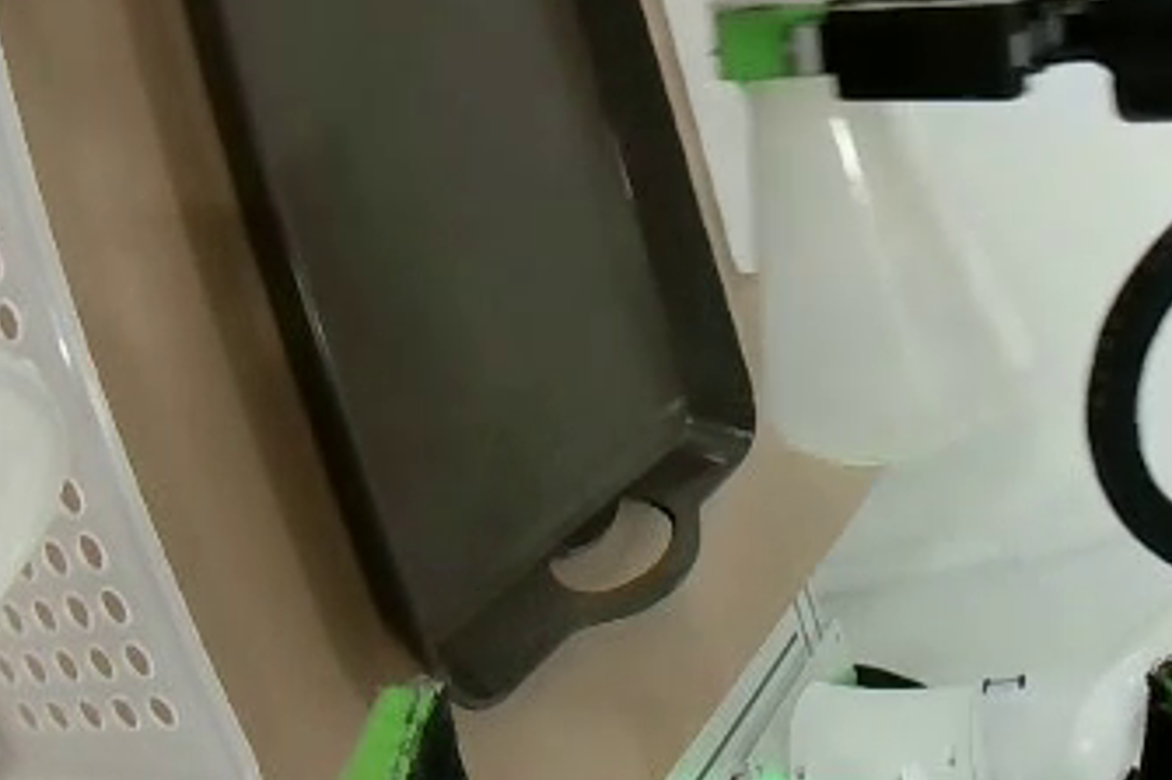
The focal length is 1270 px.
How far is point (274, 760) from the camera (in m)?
0.328
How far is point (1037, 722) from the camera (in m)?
0.940
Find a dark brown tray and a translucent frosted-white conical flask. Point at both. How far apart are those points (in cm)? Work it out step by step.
Dark brown tray: pixel (446, 117), depth ≈ 46.9 cm
Translucent frosted-white conical flask: pixel (886, 337), depth ≈ 43.5 cm
Difference across the image ≈ 18.3 cm
Depth difference = 46.9 - 43.5 = 3.4 cm
Distance = sqrt(difference across the image^2 + depth difference^2) = sqrt(18.3^2 + 3.4^2) = 18.6 cm
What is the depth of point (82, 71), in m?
0.313
